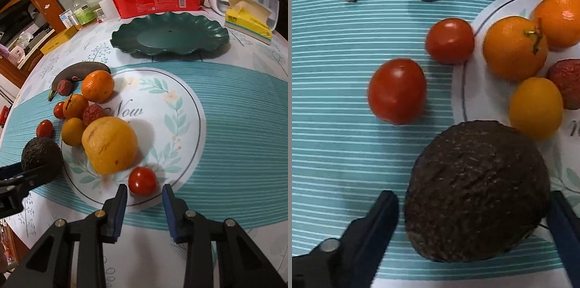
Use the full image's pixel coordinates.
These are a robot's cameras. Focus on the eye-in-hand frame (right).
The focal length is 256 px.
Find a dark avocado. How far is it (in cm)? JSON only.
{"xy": [477, 195], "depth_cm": 8.5}
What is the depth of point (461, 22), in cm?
13.8
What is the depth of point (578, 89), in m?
0.141
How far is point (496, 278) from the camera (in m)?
0.132
